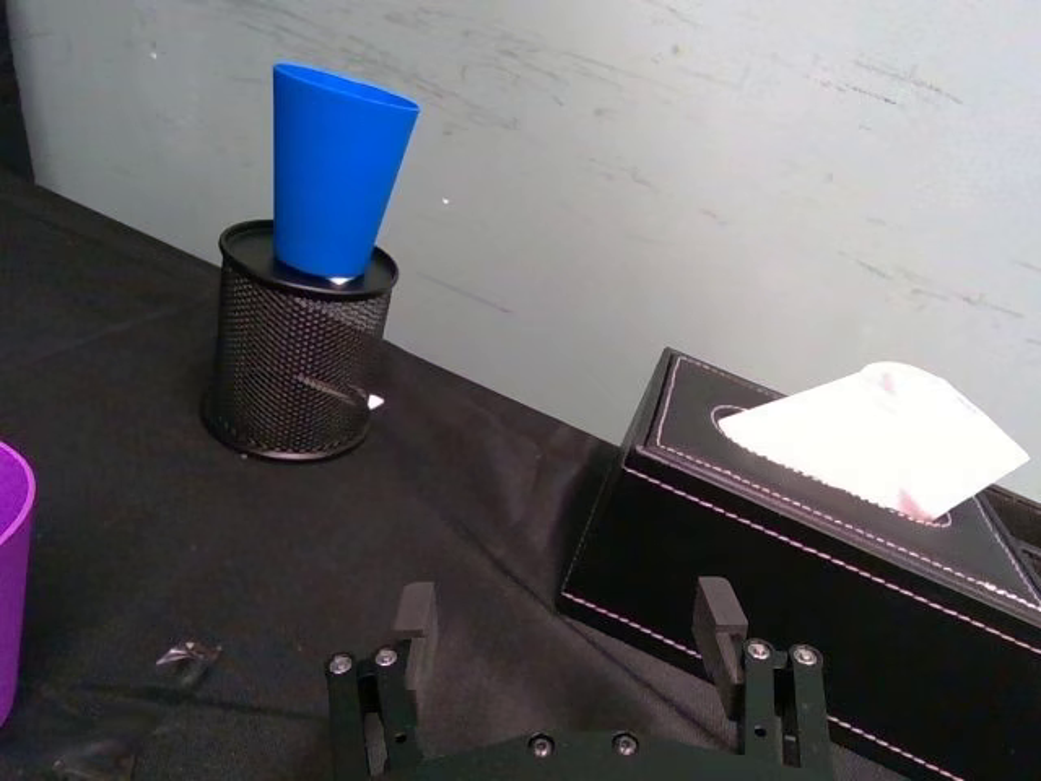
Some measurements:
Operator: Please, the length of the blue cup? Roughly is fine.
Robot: 4 inches
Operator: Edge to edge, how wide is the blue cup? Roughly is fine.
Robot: 2 inches
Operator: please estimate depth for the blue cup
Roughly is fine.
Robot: 10 inches
